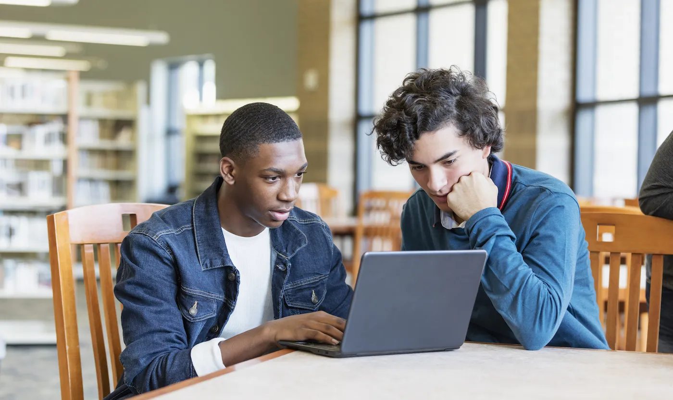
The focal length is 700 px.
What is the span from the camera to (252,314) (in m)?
1.45

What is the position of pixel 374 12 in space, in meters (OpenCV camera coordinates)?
(0.39, -1.93, 7.16)

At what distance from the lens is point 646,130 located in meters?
5.04

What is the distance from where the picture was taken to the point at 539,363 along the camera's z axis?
1.11 metres

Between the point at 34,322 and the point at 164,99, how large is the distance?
678 centimetres

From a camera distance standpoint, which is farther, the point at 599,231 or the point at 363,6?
the point at 363,6

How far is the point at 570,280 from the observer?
1296mm

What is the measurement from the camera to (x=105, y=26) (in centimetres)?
1097

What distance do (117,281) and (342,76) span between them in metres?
6.12

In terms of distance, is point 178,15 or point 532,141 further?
point 178,15

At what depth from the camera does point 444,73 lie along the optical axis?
146 cm

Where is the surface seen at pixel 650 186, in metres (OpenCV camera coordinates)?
(0.81, -0.04, 1.80)

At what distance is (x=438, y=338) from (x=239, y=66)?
8.81m

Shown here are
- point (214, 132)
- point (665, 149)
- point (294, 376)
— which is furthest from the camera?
point (214, 132)

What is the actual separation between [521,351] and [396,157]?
1.56 ft

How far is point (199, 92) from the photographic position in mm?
10547

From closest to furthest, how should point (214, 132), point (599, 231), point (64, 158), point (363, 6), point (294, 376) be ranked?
1. point (294, 376)
2. point (599, 231)
3. point (64, 158)
4. point (363, 6)
5. point (214, 132)

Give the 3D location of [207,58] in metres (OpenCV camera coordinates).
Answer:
(-1.87, -2.07, 10.14)

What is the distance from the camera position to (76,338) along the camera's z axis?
53.0 inches

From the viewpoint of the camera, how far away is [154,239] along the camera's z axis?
50.4 inches

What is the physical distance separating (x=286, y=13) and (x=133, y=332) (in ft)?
27.8

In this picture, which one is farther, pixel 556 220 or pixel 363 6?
pixel 363 6

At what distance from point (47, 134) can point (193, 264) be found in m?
4.42
